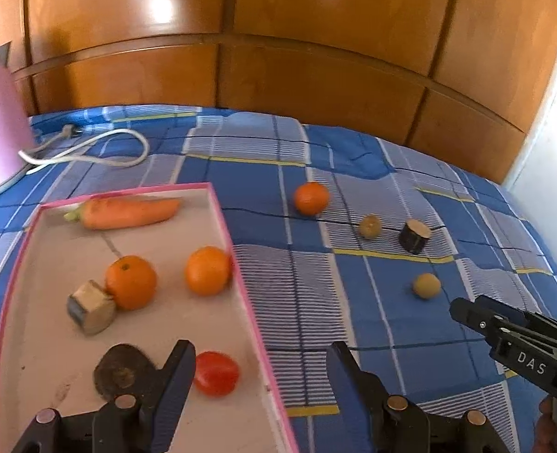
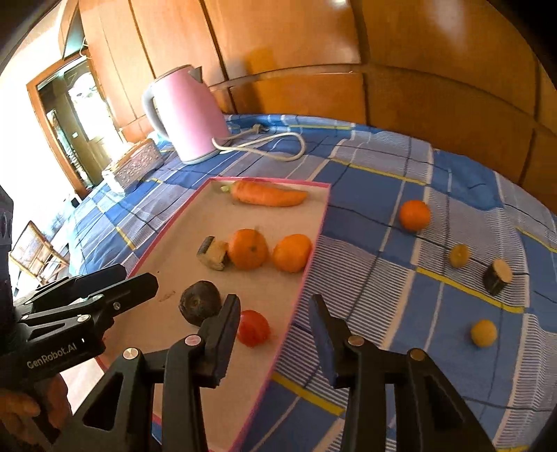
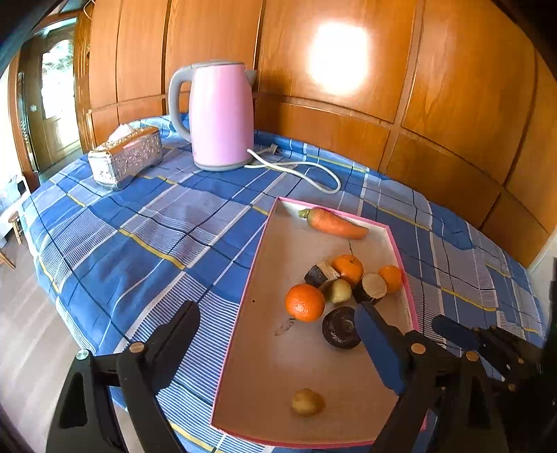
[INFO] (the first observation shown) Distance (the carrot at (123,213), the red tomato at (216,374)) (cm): 17.6
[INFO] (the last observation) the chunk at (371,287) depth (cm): 22.2
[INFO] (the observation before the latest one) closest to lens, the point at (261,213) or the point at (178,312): point at (178,312)
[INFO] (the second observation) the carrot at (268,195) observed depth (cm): 27.5
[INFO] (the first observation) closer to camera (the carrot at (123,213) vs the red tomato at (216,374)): red tomato
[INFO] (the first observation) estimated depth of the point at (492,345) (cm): 13.1
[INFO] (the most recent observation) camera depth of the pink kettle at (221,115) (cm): 36.1
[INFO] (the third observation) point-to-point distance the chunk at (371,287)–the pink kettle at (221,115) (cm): 39.8
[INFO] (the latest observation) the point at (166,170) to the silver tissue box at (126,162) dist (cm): 10.3
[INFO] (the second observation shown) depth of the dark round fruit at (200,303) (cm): 17.9
